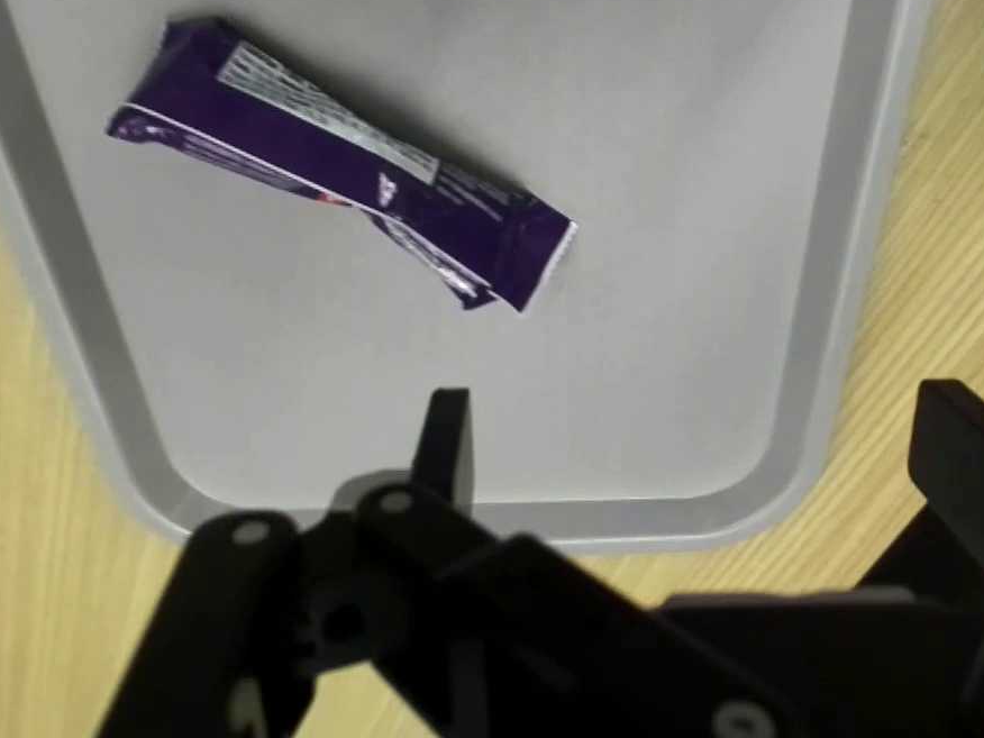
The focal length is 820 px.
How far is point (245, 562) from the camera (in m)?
0.099
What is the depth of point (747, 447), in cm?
36.6
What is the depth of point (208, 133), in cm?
24.5
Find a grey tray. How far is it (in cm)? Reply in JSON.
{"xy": [667, 98], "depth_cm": 27.8}
